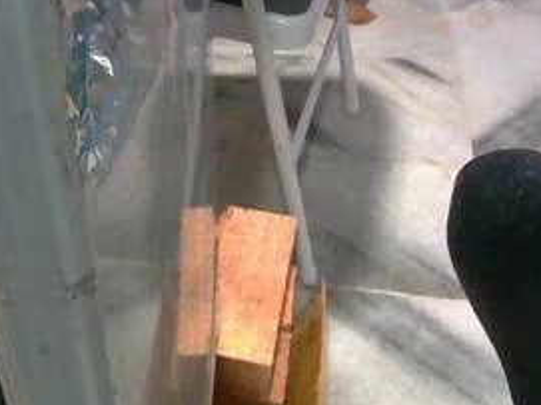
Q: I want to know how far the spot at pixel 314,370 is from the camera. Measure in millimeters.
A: 955 millimeters.
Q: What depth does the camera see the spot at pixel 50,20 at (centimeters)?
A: 17 centimeters.
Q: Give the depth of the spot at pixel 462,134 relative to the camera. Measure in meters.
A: 1.39 meters.
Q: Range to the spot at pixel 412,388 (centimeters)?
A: 102 centimeters.
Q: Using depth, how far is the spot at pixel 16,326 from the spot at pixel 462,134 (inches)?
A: 48 inches.
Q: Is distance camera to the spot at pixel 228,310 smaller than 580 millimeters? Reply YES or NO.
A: NO.
